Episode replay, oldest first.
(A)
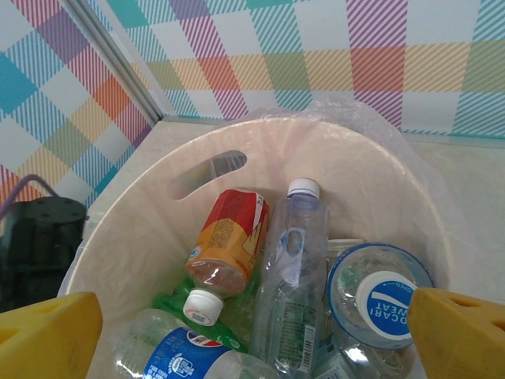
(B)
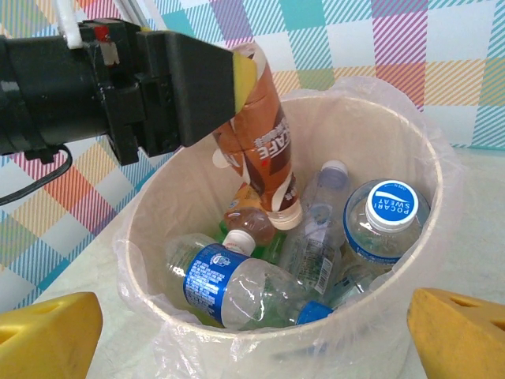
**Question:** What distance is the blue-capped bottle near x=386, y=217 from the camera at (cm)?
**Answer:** 19.4

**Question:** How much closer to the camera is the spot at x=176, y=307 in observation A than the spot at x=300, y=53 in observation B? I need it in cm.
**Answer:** 38.6

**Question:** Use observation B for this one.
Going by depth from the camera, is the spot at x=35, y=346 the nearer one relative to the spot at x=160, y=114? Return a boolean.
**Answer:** true

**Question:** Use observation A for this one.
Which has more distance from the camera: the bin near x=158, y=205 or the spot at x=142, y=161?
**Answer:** spot at x=142, y=161

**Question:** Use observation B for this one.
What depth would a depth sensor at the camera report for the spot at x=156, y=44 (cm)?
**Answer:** 14.9

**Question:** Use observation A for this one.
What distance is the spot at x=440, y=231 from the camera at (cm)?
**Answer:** 17.0

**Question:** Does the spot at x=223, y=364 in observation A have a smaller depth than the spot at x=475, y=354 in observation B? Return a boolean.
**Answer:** false

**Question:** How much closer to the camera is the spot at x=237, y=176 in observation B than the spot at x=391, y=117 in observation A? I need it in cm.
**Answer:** 20.6

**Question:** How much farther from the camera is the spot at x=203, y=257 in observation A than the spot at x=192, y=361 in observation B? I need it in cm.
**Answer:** 8.4

